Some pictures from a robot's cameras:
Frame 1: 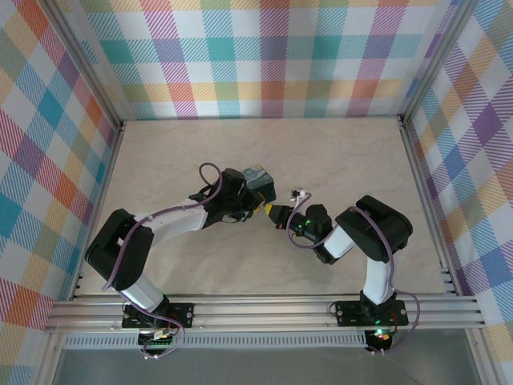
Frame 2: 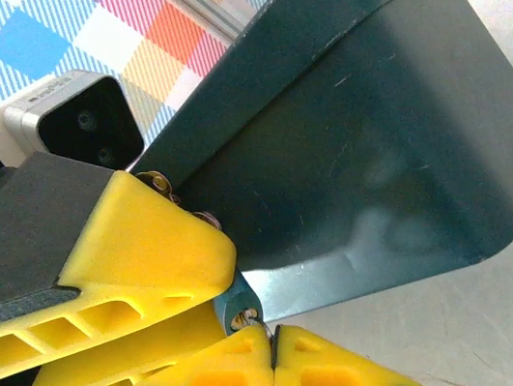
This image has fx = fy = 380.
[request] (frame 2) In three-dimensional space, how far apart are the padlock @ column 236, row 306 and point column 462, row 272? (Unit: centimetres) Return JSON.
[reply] {"result_cm": 9.7}
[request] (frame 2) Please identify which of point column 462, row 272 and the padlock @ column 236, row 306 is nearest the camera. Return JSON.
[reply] {"result": "padlock @ column 236, row 306"}
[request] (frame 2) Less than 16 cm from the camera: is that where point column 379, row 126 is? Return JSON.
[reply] {"result": true}
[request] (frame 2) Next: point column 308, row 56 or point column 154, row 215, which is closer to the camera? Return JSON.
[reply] {"result": "point column 308, row 56"}
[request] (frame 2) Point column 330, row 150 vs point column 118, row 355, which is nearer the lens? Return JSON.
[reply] {"result": "point column 330, row 150"}
